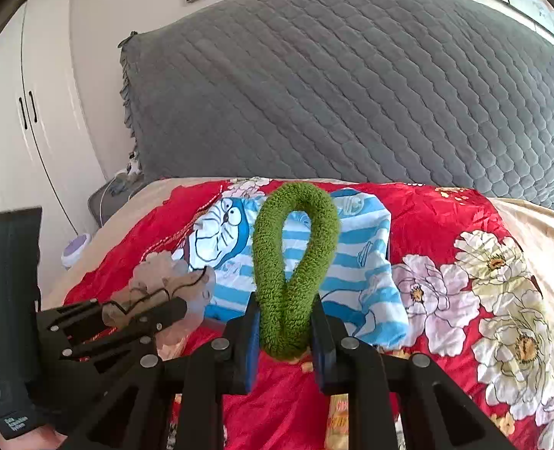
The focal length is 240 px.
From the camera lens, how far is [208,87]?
56.4 centimetres

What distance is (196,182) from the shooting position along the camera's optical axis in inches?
25.97

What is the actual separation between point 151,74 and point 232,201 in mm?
589

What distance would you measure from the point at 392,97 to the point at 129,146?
1.303 meters

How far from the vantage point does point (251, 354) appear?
0.074 meters

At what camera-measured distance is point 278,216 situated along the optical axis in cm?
12.8

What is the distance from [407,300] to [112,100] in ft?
5.128

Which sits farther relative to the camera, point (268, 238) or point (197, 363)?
point (268, 238)

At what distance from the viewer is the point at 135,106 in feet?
2.174

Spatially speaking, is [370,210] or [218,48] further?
[218,48]

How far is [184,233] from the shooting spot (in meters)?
0.442

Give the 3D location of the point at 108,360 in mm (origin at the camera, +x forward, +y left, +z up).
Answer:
(87, 93, -71)

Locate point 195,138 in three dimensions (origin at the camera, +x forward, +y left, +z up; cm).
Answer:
(65.3, 24.8, 26.4)

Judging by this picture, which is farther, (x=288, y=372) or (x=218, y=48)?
(x=218, y=48)

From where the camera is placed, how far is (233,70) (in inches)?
20.59

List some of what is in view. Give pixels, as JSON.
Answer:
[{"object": "looped green fuzzy band", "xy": [294, 261]}]

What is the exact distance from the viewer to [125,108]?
0.677m

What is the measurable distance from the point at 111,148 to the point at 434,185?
1.634 m
